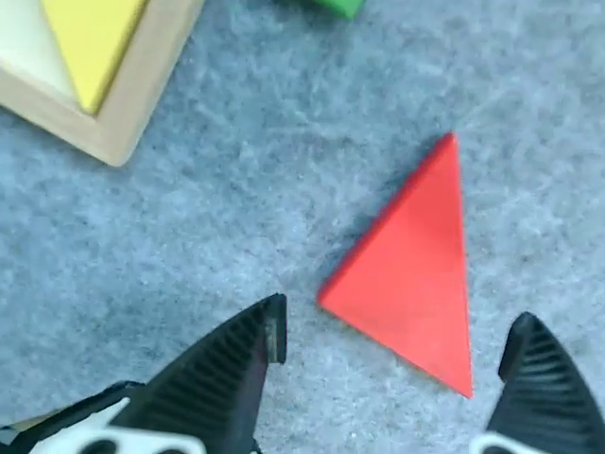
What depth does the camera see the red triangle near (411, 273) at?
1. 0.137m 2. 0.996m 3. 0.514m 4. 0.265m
1
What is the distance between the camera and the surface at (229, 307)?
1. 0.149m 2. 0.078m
1
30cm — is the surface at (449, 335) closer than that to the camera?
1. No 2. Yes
2
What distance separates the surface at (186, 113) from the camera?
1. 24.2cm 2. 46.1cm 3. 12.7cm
3
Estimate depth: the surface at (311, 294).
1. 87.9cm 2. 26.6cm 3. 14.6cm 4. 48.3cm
3
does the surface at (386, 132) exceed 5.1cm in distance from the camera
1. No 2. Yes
2
